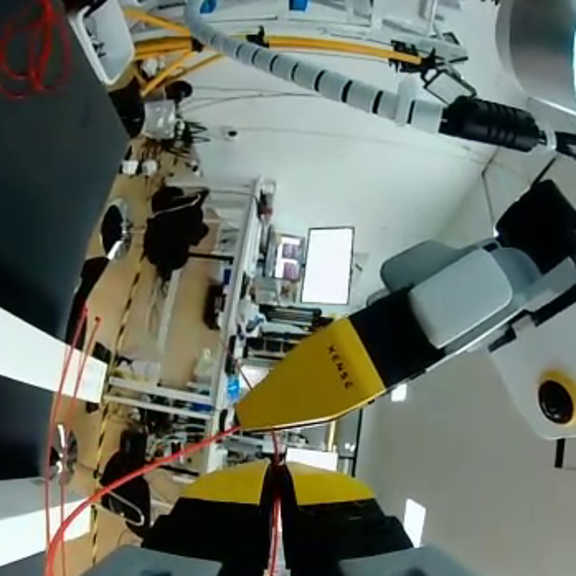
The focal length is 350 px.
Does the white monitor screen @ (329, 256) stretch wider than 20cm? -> yes
